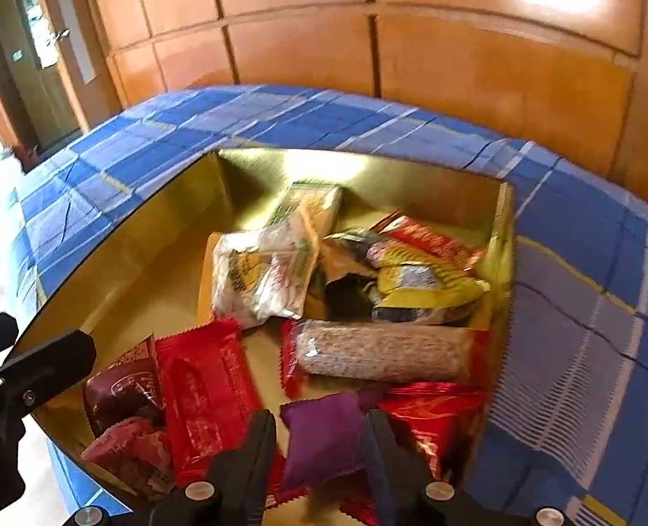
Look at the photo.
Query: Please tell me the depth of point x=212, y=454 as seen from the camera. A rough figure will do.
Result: Its depth is about 16cm.
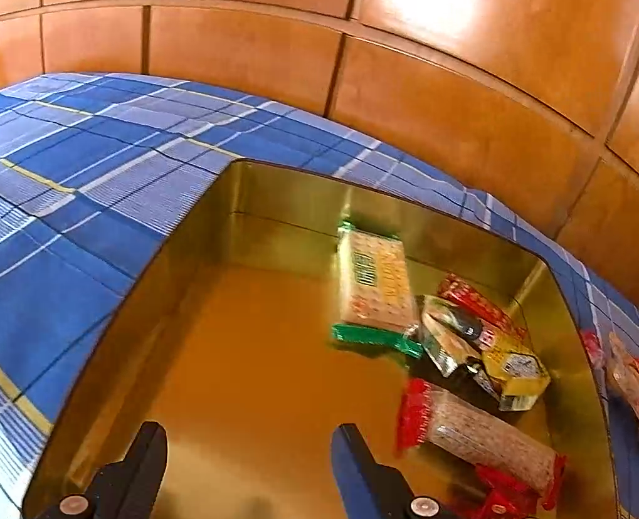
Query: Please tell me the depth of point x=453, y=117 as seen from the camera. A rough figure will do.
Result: Its depth is about 51cm.
